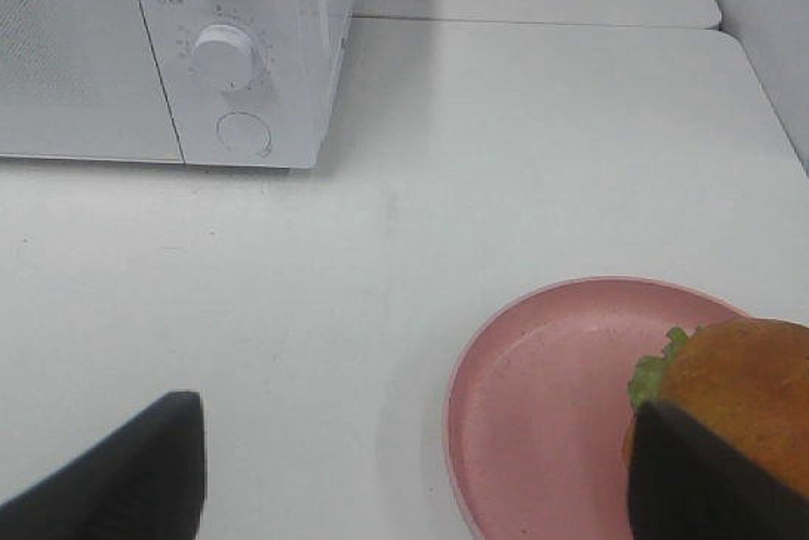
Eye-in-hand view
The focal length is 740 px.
Robot, how far are your fingertips from the round pink plate @ (544, 432)? A rough figure will do.
approximately 0.27 m
Robot, how far are your fingertips from the burger @ (774, 408)? A rough figure will do.
approximately 0.19 m
